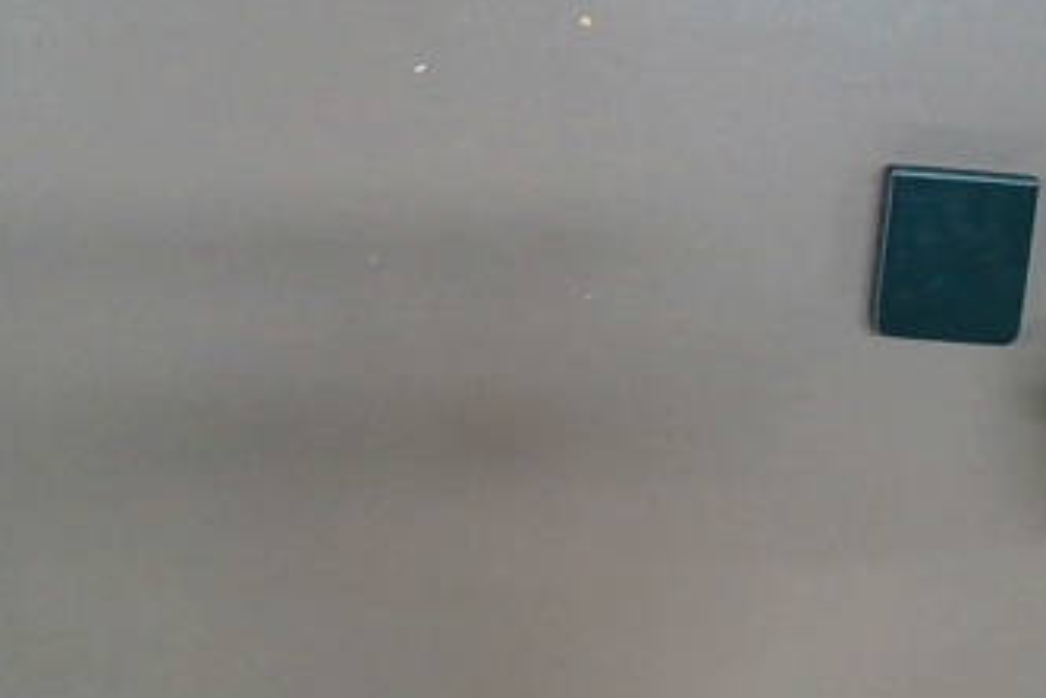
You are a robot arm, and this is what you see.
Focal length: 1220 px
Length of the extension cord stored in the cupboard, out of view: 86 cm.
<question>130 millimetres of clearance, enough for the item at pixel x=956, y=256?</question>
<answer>yes</answer>
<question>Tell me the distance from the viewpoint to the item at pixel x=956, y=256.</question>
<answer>approx. 590 millimetres</answer>
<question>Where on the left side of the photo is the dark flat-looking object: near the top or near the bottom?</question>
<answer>Neither; it's on the right side.</answer>
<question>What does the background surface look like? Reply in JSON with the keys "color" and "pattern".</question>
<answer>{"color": "grey", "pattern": "plain"}</answer>
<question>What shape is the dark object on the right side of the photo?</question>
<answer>Roughly rectangular, with rounded lower corners</answer>
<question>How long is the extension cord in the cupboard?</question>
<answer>86 cm</answer>
